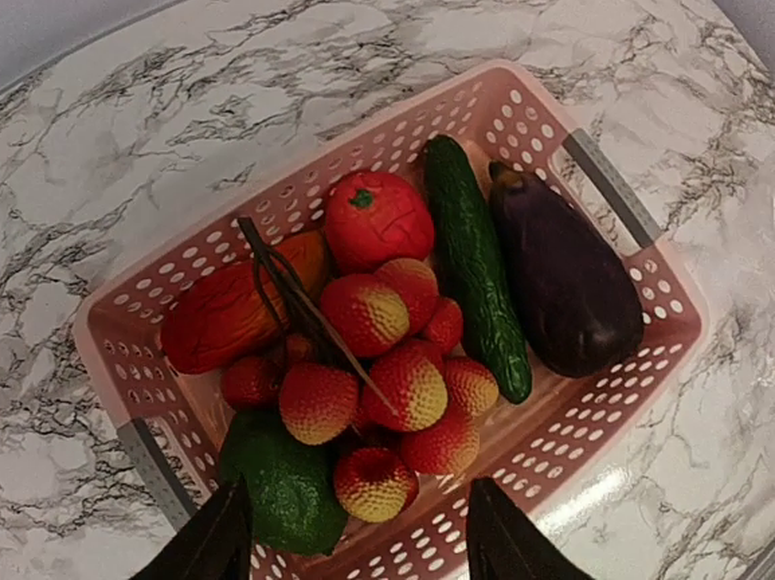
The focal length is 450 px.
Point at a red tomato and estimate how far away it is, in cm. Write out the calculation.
Location: (379, 220)
Edges: (326, 230), (424, 208)
Size in pixels = √((424 - 326)² + (230 - 208)²) = 100 px
True size ≈ 5.4 cm
Depth = focal length · true size / size in pixels = 450 · 5.4 / 100 = 24.3 cm
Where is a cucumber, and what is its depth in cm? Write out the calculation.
Location: (466, 238)
Edges: (444, 279), (502, 263)
Size in pixels = √((502 - 444)² + (279 - 263)²) = 60 px
True size ≈ 3.6 cm
Depth = focal length · true size / size in pixels = 450 · 3.6 / 60 = 27.0 cm
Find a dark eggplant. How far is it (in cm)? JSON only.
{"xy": [576, 304], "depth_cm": 22.2}
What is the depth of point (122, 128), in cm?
32.3
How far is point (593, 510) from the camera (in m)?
0.254
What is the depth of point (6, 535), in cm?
23.1
